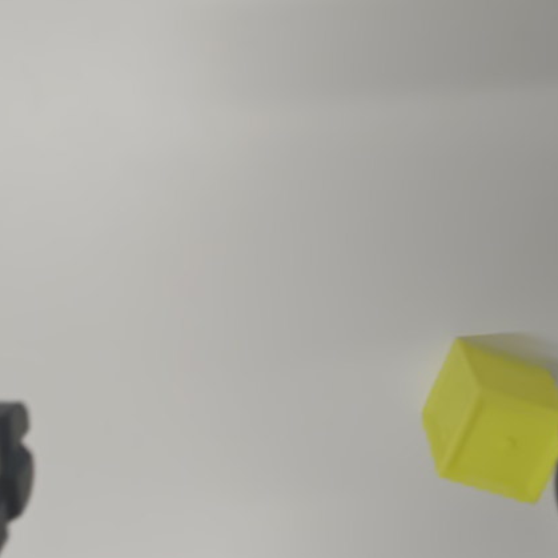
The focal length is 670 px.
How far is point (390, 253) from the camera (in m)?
0.36
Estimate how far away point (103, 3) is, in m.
0.33
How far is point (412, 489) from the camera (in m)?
0.41
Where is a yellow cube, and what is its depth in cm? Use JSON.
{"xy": [496, 409], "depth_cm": 32.8}
